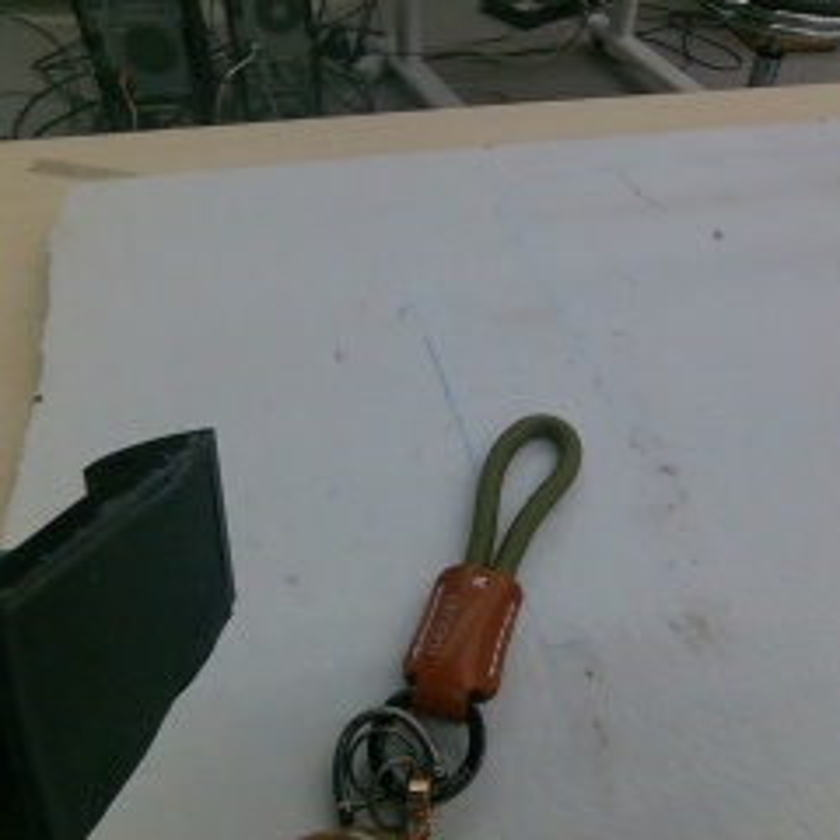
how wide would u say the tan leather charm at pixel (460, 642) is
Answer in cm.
I'd put it at 2.2 cm.
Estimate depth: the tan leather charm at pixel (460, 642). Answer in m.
The camera is 0.188 m from the tan leather charm at pixel (460, 642).
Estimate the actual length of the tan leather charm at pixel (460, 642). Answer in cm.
I'd guess 3.8 cm.
